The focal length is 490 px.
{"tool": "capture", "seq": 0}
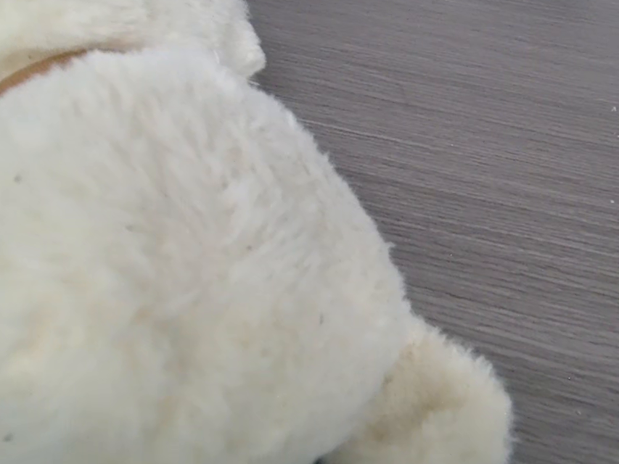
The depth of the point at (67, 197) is 3.5in.
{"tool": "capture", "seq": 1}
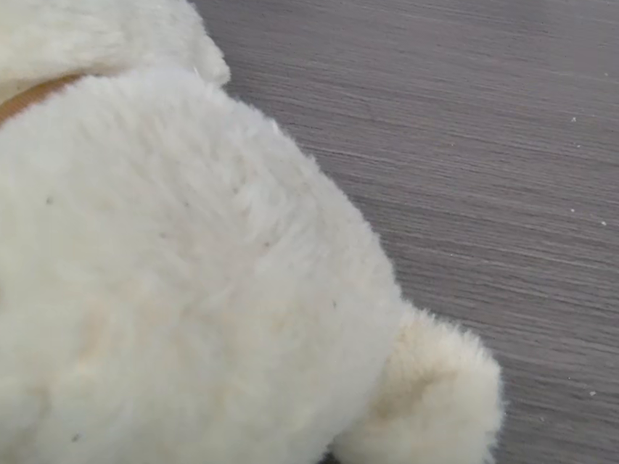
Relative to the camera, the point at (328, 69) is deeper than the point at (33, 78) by 6.8in.
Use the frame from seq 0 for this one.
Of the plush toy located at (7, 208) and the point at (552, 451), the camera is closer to the plush toy located at (7, 208).
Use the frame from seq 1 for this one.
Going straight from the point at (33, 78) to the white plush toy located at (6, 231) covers 2.2in.
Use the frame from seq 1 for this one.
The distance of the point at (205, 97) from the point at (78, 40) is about 2.1in.
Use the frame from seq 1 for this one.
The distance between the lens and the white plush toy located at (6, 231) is 3.7in.
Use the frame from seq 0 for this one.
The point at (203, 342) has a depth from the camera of 3.4in.
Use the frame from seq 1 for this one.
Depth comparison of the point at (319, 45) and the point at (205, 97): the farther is the point at (319, 45).
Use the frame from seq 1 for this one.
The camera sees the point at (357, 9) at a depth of 14.1in.
